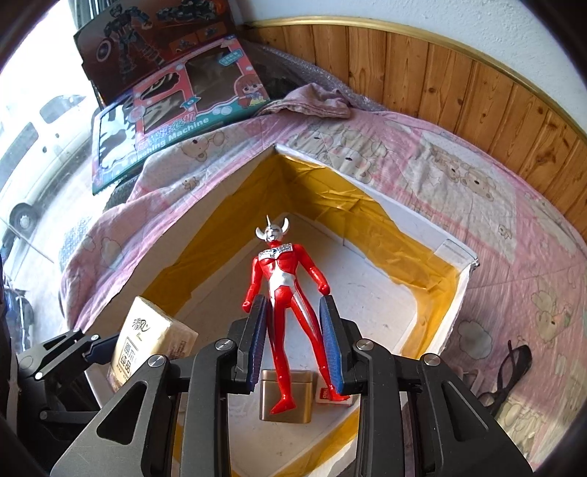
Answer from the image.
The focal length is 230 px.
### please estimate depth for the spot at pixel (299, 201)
11.0 in

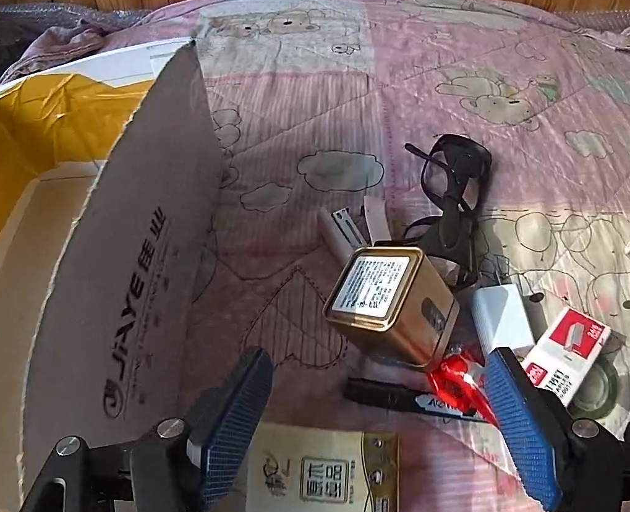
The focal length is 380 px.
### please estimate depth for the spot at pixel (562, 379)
6.8 in

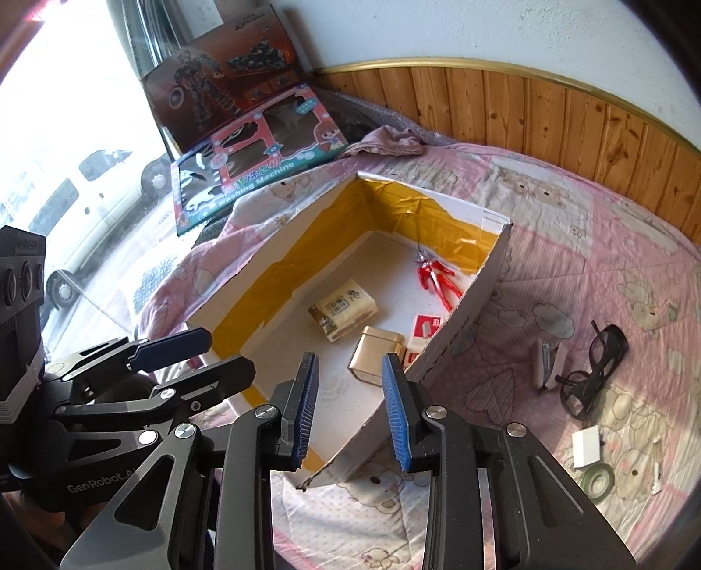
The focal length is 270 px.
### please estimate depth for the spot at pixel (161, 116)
21.2 in

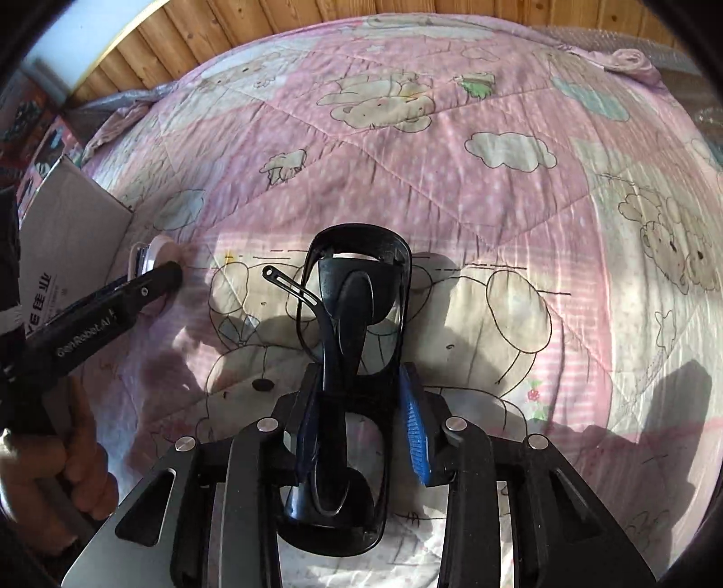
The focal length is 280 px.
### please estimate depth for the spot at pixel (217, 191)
7.5 in

